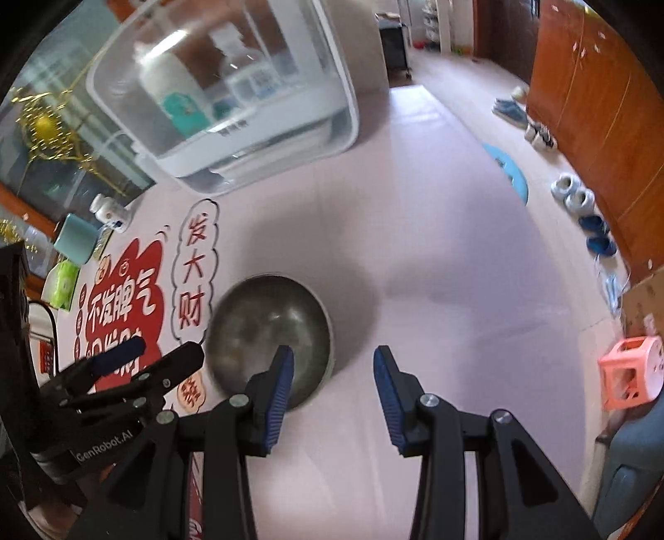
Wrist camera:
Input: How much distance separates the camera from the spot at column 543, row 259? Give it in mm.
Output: 193 mm
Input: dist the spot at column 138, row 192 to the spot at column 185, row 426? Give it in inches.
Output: 25.4 in
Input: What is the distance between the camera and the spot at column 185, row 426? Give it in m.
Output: 0.065 m
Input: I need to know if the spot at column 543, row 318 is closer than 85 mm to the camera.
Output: no
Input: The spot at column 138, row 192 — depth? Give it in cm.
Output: 45.7 cm
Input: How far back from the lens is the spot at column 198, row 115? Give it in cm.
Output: 21.5 cm
